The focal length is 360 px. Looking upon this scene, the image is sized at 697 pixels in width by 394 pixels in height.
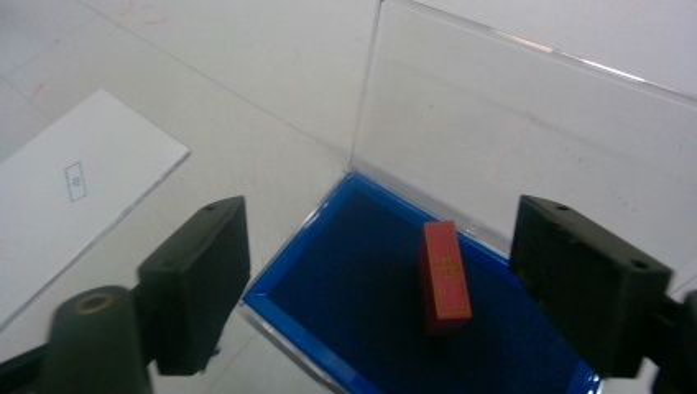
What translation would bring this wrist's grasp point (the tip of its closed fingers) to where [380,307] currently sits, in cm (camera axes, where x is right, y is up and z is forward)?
(0.5, -3.8, 3.8)

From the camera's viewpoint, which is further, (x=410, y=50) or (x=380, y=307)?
(x=410, y=50)

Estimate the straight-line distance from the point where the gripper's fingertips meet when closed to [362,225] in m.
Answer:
0.057

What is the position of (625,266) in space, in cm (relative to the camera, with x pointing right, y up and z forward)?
(5.1, -1.3, 6.5)

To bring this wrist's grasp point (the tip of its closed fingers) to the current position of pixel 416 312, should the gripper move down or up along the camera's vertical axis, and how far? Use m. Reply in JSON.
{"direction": "down", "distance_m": 0.040}

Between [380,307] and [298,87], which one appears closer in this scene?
[380,307]

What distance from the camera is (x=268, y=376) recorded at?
157 millimetres

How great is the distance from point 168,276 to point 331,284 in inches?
3.93

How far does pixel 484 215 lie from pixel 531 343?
6.4 cm

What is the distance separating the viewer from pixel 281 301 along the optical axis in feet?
0.511

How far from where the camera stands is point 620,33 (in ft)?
0.755

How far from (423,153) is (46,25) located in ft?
1.133

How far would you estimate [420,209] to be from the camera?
0.170 m

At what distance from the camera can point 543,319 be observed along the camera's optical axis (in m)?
0.143

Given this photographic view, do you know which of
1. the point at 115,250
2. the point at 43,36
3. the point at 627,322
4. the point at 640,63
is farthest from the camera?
the point at 43,36

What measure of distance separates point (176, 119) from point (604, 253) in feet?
0.801

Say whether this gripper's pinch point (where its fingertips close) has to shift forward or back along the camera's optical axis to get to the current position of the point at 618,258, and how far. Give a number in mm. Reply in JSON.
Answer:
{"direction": "back", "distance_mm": 45}

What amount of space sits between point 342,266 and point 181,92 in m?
0.179

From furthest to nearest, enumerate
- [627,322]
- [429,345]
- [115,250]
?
1. [115,250]
2. [429,345]
3. [627,322]

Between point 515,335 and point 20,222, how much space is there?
0.900 feet

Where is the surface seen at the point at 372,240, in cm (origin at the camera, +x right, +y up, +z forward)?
(1.2, -2.0, 16.5)

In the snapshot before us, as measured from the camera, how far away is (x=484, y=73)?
227 mm

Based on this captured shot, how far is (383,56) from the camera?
24.5 cm

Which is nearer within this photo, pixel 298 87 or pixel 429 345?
pixel 429 345

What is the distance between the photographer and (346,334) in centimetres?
14.7

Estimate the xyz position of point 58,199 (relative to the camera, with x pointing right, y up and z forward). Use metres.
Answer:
(-0.177, -0.001, 0.217)

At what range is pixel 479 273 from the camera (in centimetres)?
15.4
